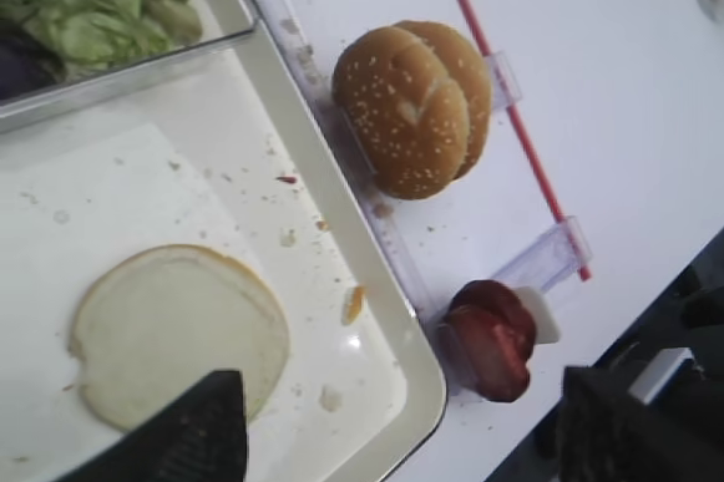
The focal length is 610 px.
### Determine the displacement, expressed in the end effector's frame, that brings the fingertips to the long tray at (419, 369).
0.012 metres to the right, 0.109 metres down, 0.201 metres forward

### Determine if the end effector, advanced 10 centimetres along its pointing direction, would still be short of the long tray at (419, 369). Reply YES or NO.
YES

